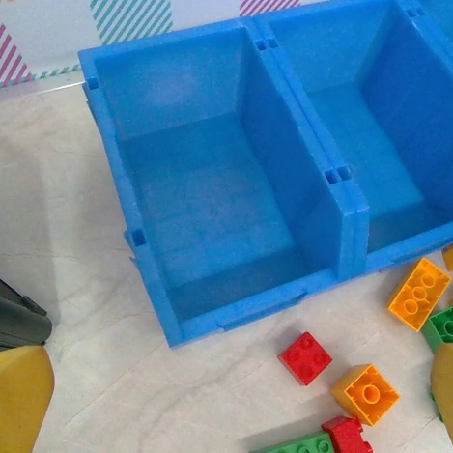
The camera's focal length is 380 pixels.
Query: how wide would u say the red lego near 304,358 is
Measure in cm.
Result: Roughly 3.3 centimeters
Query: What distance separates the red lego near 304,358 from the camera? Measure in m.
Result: Roughly 0.315 meters
